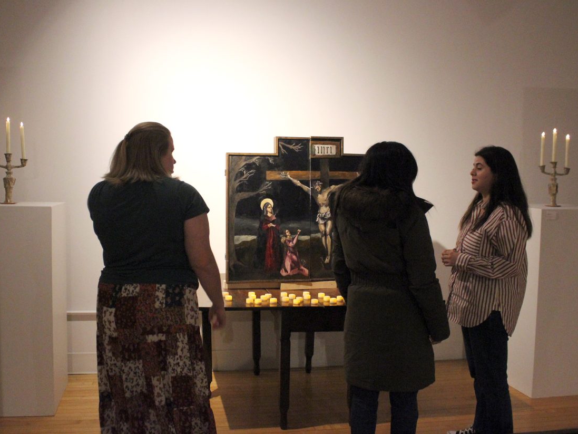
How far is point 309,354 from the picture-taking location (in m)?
4.41

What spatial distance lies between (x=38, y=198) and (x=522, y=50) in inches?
151

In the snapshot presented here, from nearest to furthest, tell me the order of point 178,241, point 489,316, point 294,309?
point 178,241
point 489,316
point 294,309

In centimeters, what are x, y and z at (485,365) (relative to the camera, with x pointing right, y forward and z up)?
(96, 292, -73)

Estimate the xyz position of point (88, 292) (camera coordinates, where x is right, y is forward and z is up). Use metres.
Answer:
(-1.44, 4.25, -0.54)

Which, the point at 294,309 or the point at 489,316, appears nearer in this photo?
the point at 489,316

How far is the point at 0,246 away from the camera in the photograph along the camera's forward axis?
3.50 meters

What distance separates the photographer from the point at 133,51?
13.7 feet

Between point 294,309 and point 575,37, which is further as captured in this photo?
point 575,37

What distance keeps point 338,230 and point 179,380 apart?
0.88m

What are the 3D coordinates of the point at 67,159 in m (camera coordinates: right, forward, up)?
(-1.56, 4.15, 0.40)

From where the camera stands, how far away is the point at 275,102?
436 cm

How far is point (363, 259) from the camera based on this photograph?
2370 millimetres

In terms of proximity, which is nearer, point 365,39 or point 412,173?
point 412,173

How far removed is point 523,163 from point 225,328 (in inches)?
105

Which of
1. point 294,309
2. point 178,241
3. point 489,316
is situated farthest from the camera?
point 294,309

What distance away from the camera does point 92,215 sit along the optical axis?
2.31m

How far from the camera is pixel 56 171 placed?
415 cm

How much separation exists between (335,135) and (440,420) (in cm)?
211

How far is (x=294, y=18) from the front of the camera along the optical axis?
14.3 feet

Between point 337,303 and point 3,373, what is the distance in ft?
6.66

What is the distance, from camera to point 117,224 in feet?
7.35

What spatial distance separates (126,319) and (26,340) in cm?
161
